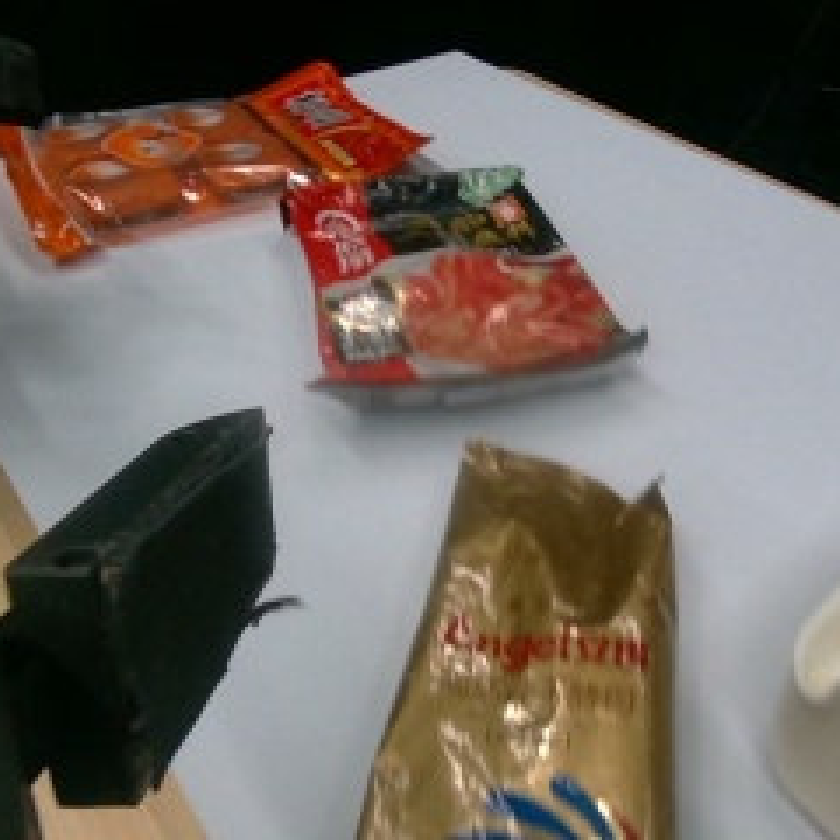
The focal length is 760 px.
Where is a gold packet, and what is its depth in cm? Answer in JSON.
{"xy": [547, 701], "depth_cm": 21.7}
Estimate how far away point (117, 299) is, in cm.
40.4
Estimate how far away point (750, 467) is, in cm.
33.2
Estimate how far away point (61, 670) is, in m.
0.063
